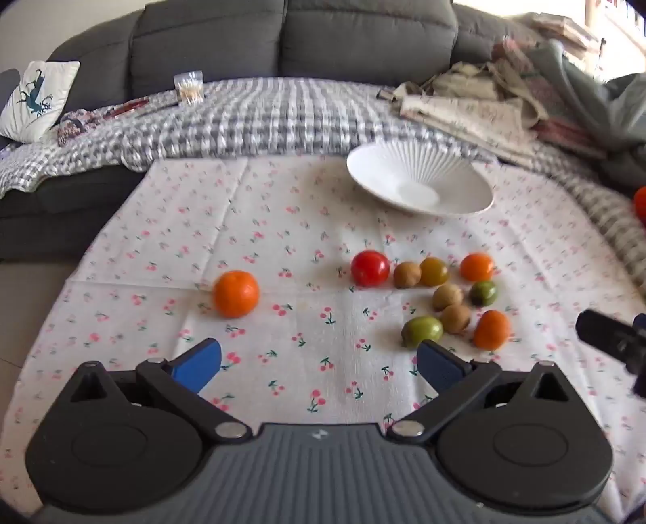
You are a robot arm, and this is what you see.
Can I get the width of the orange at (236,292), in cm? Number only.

4.0

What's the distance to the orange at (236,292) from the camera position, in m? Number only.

0.244

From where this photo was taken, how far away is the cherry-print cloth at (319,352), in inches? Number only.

9.4

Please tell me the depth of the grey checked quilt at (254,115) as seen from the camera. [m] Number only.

0.490

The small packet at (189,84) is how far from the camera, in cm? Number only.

55.6

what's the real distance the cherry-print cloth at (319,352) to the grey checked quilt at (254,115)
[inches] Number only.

17.6

